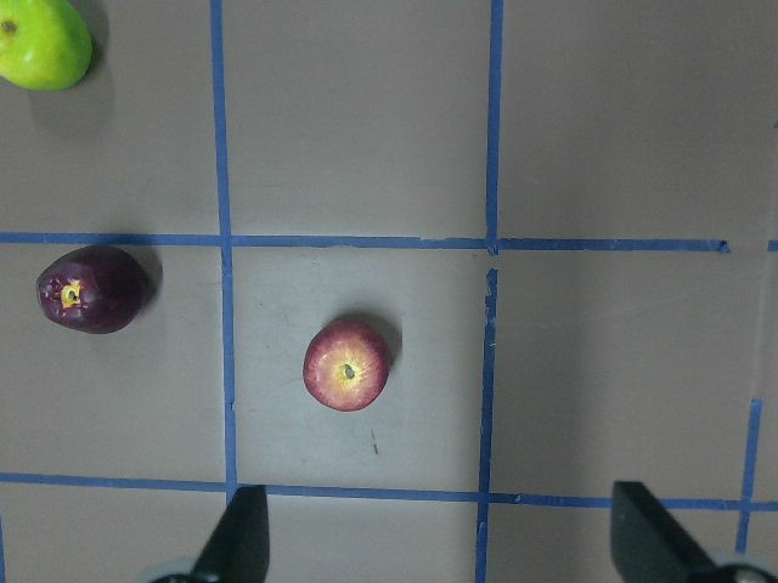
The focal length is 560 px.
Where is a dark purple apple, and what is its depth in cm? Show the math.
Location: (91, 288)
Edges: (92, 247), (92, 333)
Size in the image = 333 - 247 = 86 px
Actual size ≈ 7.1 cm
Depth = focal length × actual size / size in the image = 560 × 7.1 / 86 = 46.2 cm
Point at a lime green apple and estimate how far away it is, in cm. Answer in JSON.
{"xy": [43, 43], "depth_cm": 43.0}
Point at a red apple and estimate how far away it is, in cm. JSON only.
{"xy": [347, 364], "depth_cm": 46.2}
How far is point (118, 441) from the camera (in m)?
0.544
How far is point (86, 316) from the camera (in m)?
0.448
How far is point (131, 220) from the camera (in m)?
0.510
